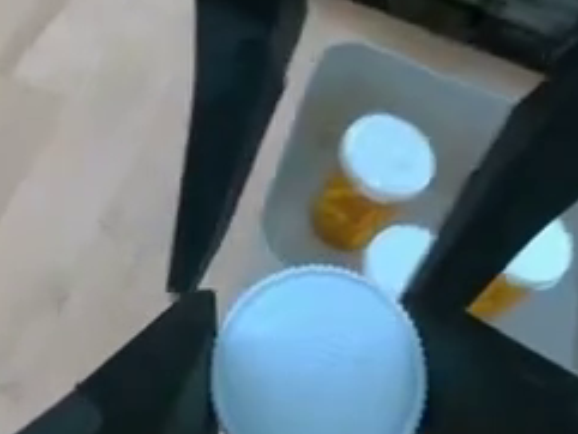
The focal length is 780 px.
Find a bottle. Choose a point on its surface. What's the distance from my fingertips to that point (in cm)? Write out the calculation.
Where the fingertips would meet: pixel (315, 329), depth ~ 11.0 cm
Bottle: pixel (384, 171), depth ~ 36.0 cm
Ahead = object depth - fingertip depth = 36.0 - 11.0 = 25.0 cm
Right of the fingertips ~ 5.5 cm
Down from the fingertips ~ -3.0 cm
Total distance = sqrt(ahead**2 + right**2 + down**2) = sqrt(25.0**2 + 5.5**2 + (-3.0)**2) = 25.8 cm
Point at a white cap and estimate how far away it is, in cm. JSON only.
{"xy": [320, 380], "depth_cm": 9.0}
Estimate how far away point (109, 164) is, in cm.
41.0
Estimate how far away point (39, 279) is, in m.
0.37
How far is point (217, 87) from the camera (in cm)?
14.5
